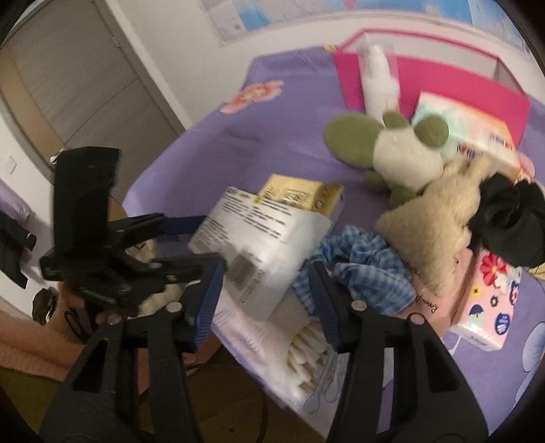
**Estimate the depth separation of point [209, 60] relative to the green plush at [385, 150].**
54.9 centimetres

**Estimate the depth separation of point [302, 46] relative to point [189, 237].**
19.3 centimetres

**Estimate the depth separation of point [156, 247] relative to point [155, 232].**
5.7 centimetres

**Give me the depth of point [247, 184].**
24.7 centimetres

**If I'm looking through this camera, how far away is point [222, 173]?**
28.1 centimetres

